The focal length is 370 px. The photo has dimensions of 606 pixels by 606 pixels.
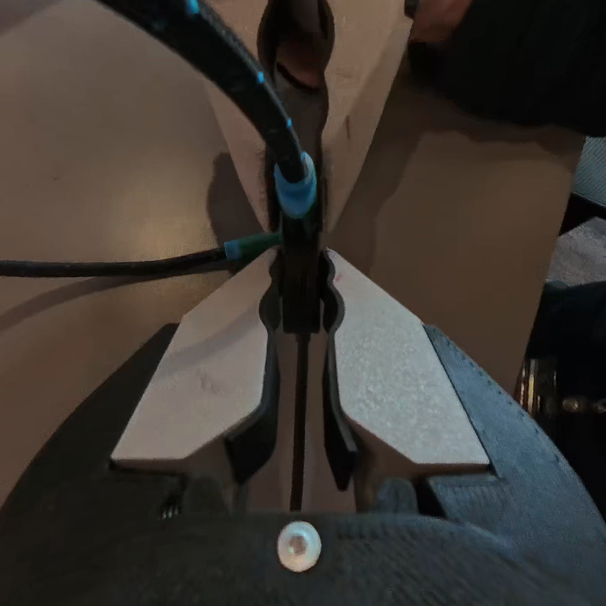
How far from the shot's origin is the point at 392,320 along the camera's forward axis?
0.318 feet

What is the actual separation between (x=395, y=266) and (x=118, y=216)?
6.07 inches

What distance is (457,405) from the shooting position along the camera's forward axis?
0.075 meters

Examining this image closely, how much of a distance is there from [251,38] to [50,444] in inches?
4.57

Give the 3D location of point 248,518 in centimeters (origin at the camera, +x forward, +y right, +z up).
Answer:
(5.4, -0.8, -3.1)

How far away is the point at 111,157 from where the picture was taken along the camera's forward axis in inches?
7.72

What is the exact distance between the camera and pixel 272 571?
0.161ft

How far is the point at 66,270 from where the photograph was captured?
0.566 ft

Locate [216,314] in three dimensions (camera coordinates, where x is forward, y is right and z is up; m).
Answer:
(0.099, -0.023, -0.003)

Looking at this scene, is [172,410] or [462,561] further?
[172,410]

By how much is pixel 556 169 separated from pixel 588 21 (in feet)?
0.289

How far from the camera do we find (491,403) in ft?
0.248

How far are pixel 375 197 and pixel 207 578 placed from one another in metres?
0.212

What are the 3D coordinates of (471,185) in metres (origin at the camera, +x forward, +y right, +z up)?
(0.245, 0.113, 0.080)

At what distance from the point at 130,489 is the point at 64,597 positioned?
0.052 ft

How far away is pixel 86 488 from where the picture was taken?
6.1 cm

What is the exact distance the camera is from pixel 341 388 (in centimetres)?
7.9

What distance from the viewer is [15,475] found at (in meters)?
0.156

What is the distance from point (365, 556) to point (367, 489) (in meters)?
0.028
